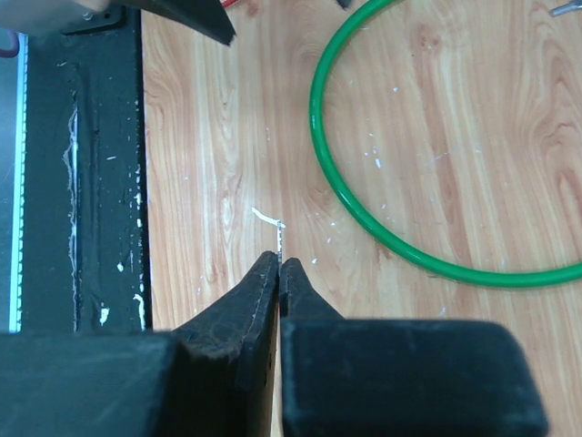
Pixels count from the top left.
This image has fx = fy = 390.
Operator: So how far away from us is pixel (x=561, y=402) in this picture? No need to be exact.
Robot: about 29 centimeters
Operator: Estimate the distance from the camera to pixel (x=144, y=309). No need to be exact.
Robot: about 34 centimeters
Operator: How far away from the viewer does pixel (x=561, y=66) sit? No need to be exact.
Robot: about 33 centimeters
Operator: What is the depth value of pixel (x=345, y=18)? No need to be exact.
Robot: about 37 centimeters
Operator: I want to know how far pixel (x=221, y=125) is from the camera. No need to be exact.
Robot: about 36 centimeters
